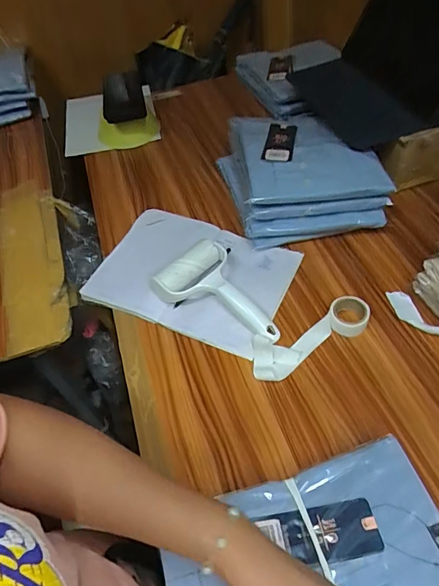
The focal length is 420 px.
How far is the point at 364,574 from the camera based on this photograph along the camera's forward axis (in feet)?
1.166

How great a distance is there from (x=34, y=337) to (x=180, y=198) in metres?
0.581

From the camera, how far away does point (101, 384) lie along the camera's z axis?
31.89 inches

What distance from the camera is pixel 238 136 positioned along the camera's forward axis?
719 millimetres

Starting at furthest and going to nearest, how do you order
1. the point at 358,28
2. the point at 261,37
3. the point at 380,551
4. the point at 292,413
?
the point at 261,37
the point at 358,28
the point at 292,413
the point at 380,551

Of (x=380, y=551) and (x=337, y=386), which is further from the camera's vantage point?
(x=337, y=386)

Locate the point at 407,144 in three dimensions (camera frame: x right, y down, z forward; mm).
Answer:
(293, -232, 662)

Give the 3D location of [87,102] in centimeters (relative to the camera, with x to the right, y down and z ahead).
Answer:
(-32.5, -47.0, 104.6)

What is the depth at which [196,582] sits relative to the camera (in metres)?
0.356

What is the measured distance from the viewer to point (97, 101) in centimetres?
105.4

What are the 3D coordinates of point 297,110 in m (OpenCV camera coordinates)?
(0.161, -0.380, 0.882)

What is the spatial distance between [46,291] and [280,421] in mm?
408

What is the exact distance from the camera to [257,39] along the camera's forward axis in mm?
1184

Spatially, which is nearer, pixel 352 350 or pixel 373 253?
pixel 352 350

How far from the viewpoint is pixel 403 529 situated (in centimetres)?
37.8

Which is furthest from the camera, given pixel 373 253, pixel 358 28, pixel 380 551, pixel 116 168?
pixel 116 168

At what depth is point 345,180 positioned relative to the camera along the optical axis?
2.020ft

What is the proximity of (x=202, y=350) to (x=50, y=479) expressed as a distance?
28.5cm

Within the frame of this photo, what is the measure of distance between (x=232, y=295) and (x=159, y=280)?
0.360ft

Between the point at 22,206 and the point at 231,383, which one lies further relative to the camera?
the point at 22,206

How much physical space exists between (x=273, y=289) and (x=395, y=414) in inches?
8.91

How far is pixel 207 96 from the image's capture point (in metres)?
1.043

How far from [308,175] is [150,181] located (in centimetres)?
49.7
